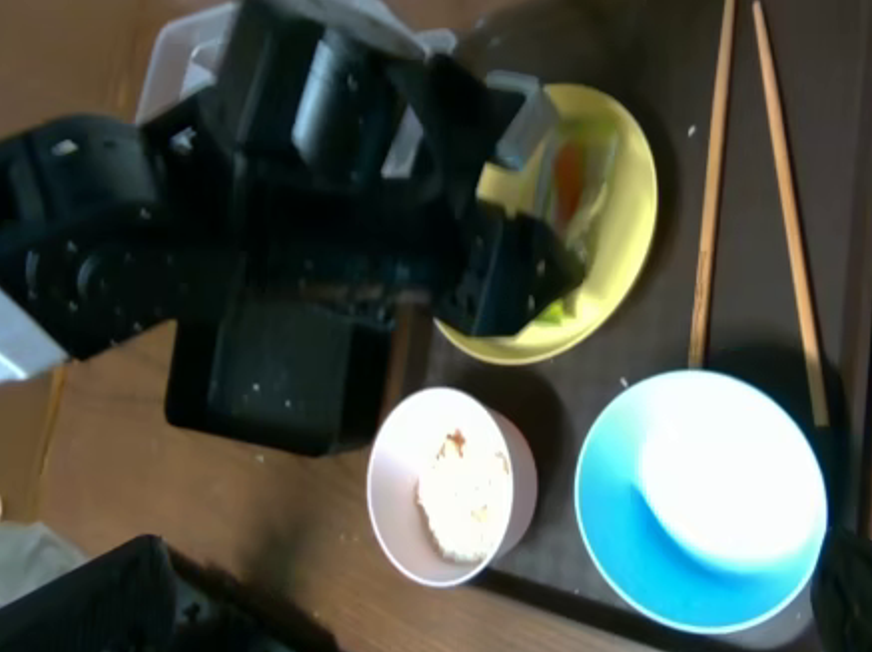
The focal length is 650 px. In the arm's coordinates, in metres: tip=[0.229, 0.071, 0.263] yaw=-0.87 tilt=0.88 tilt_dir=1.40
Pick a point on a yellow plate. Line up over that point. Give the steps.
Yellow plate: at (621, 232)
Spot straight below the gripper: (817, 520)
Error right in the image ≈ -0.100 m
Error up in the image ≈ 0.164 m
Image right, in the arm's axes = (cos(yaw), sin(yaw)) = (cos(-0.87), sin(-0.87)) = (0.645, -0.764)
Image up, in the arm's axes = (-sin(yaw), cos(yaw)) = (0.764, 0.645)
Move = error right * image right + error up * image up = -0.100 * (0.645, -0.764) + 0.164 * (0.764, 0.645) = (0.061, 0.182) m
New position = tip + move = (0.229, 0.071) + (0.061, 0.182) = (0.290, 0.253) m
Distance to move = sqrt(0.061^2 + 0.182^2) = 0.192 m
Lined up before the move (within 0.02 m)? 0.192 >= 0.02, so no
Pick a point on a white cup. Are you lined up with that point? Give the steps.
White cup: at (439, 411)
Spot straight below the gripper: (817, 520)
Error right in the image ≈ -0.224 m
Error up in the image ≈ 0.061 m
Image right, in the arm's axes = (cos(yaw), sin(yaw)) = (cos(-0.87), sin(-0.87)) = (0.645, -0.764)
Image up, in the arm's axes = (-sin(yaw), cos(yaw)) = (0.764, 0.645)
Move = error right * image right + error up * image up = -0.224 * (0.645, -0.764) + 0.061 * (0.764, 0.645) = (-0.098, 0.210) m
New position = tip + move = (0.229, 0.071) + (-0.098, 0.210) = (0.131, 0.281) m
Distance to move = sqrt((-0.098)^2 + 0.210^2) = 0.232 m
Lined up (within 0.02 m)? 0.232 >= 0.02, so no
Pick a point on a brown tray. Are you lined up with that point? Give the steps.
Brown tray: at (631, 44)
Spot straight below the gripper: (817, 520)
Error right in the image ≈ -0.088 m
Error up in the image ≈ 0.289 m
Image right, in the arm's axes = (cos(yaw), sin(yaw)) = (cos(-0.87), sin(-0.87)) = (0.645, -0.764)
Image up, in the arm's axes = (-sin(yaw), cos(yaw)) = (0.764, 0.645)
Move = error right * image right + error up * image up = -0.088 * (0.645, -0.764) + 0.289 * (0.764, 0.645) = (0.164, 0.254) m
New position = tip + move = (0.229, 0.071) + (0.164, 0.254) = (0.393, 0.325) m
Distance to move = sqrt(0.164^2 + 0.254^2) = 0.302 m
Lined up (within 0.02 m)? 0.302 >= 0.02, so no
